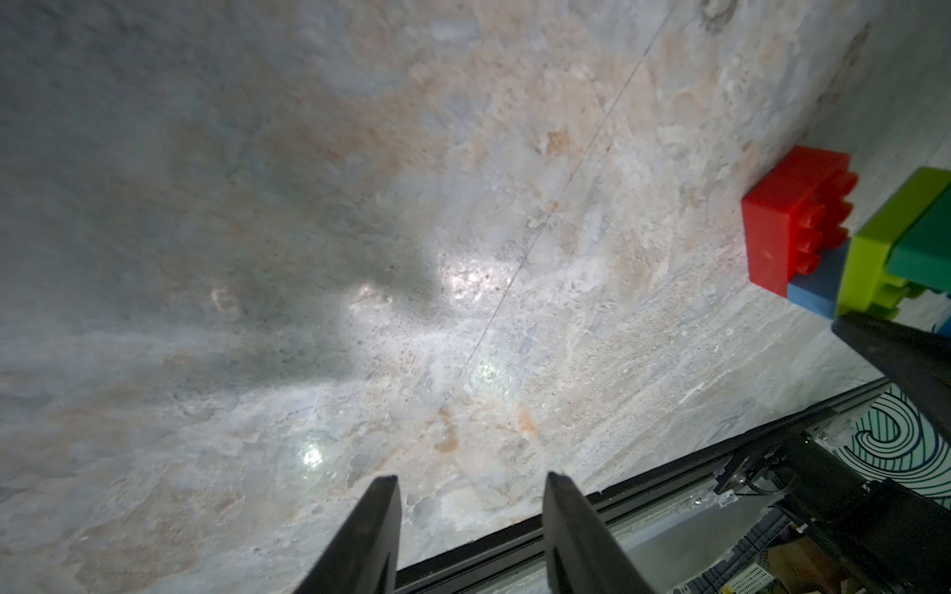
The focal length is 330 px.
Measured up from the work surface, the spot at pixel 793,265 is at 0.020 meters.
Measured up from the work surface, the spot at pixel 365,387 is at 0.000 meters.
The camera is 0.090 meters above the work surface.
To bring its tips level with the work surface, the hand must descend 0.042 meters.
